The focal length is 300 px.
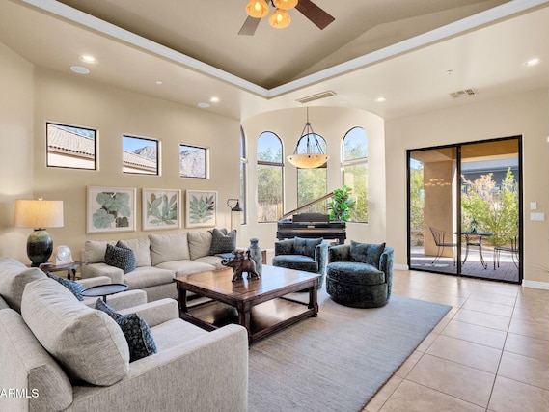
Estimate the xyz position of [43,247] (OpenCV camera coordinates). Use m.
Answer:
(-2.78, 0.50, 3.68)

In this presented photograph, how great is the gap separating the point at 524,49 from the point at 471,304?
11.0 ft

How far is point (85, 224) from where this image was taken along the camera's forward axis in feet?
15.2

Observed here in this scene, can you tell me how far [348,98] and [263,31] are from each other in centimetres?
192

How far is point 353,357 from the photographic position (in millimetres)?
2767

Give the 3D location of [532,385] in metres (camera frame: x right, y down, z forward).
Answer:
(2.01, 1.40, 2.33)

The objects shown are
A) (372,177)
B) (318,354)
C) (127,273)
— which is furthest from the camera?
(372,177)

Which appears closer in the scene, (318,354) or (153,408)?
(153,408)

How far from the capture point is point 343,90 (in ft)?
16.2

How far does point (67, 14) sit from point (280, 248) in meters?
4.22

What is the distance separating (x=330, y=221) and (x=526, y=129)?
421cm

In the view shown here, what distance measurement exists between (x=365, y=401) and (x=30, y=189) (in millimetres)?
4689

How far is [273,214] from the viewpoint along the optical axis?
8.99 metres

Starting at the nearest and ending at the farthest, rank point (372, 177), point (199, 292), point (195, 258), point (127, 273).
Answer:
point (199, 292) < point (127, 273) < point (195, 258) < point (372, 177)

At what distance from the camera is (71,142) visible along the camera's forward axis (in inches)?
179

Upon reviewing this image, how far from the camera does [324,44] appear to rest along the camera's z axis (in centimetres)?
467

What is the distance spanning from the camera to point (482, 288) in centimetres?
503

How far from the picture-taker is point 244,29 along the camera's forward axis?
10.2 ft

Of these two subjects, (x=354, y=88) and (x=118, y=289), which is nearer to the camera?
(x=118, y=289)

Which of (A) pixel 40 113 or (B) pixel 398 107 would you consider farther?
(B) pixel 398 107

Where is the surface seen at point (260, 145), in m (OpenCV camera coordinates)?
(-0.41, -1.77, 8.79)

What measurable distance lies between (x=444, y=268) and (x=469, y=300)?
1.81 metres

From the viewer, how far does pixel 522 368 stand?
258cm
